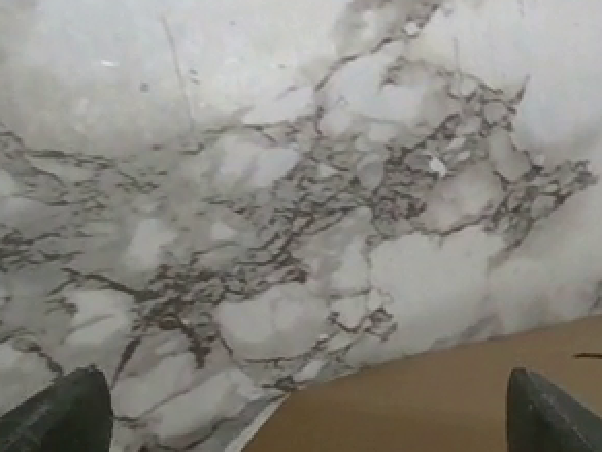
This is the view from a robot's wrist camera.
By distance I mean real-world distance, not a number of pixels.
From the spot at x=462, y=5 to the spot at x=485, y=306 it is 10.8 cm.
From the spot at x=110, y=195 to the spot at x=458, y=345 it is 14.2 cm.
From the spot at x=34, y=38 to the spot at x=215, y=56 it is 5.2 cm.
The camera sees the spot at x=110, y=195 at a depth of 23.9 cm.
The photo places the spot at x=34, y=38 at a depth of 22.7 cm.
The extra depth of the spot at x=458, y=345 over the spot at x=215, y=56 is 6.0 cm.
